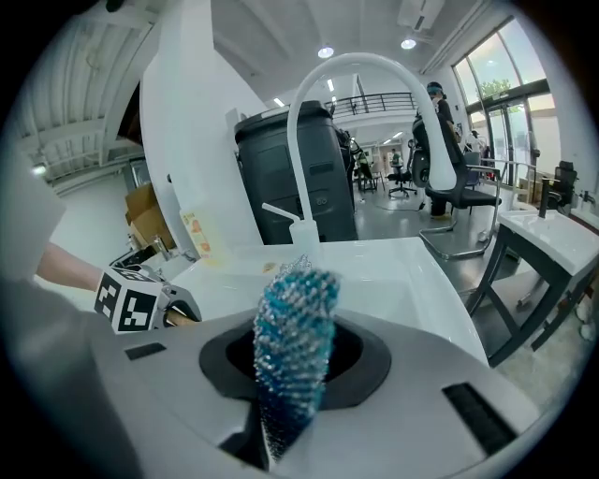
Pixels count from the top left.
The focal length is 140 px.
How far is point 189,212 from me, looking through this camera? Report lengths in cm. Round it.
34 centimeters
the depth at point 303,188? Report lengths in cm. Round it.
24 centimeters
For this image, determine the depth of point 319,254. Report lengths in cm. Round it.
30 centimeters
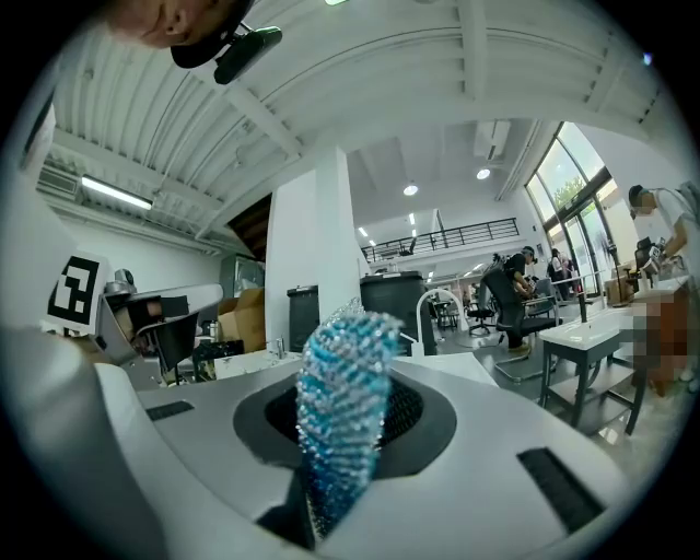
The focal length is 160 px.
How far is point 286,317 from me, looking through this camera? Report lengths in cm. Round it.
169 centimeters
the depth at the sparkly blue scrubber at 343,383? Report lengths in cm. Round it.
6 centimeters
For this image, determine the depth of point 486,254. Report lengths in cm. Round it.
443 centimeters
